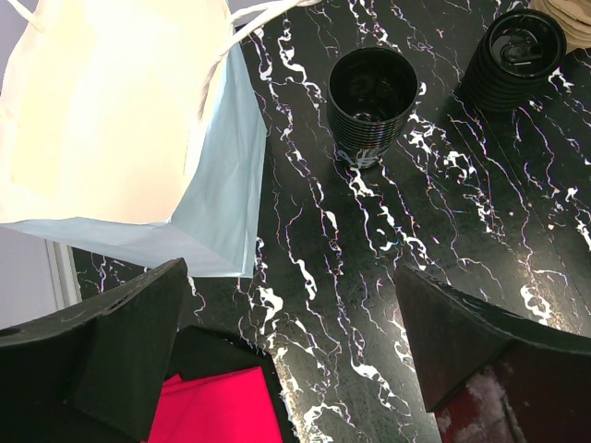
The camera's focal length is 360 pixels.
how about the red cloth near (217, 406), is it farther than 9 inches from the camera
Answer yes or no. Yes.
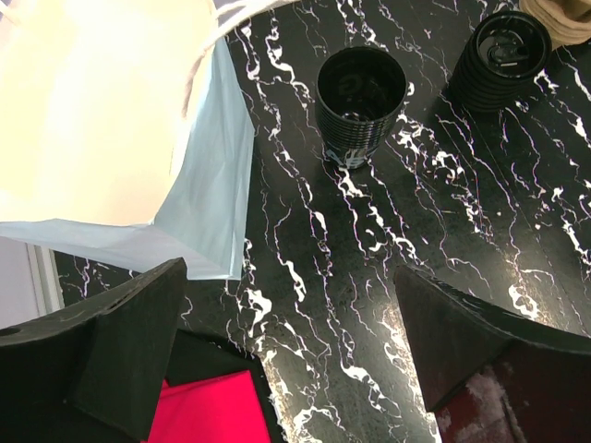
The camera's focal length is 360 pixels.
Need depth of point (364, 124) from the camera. 13.2 inches.
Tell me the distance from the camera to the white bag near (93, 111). 12.9 inches.
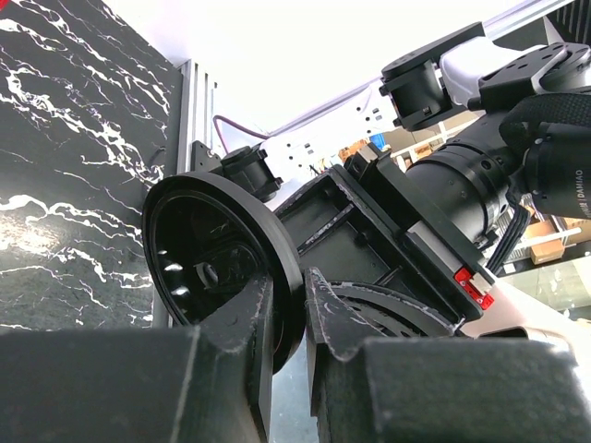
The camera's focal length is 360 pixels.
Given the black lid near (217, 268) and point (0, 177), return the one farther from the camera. Point (0, 177).
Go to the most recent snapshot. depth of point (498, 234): 7.9 inches.
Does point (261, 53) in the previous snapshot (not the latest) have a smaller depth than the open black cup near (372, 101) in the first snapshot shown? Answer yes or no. No.
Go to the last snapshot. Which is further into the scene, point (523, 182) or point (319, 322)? Point (523, 182).
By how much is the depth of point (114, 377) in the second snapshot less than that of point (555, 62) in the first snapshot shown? 12.4 inches.
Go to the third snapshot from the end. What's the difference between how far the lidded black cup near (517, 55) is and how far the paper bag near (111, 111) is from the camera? 3.4 inches.
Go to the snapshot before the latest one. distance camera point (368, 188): 18.6 inches.
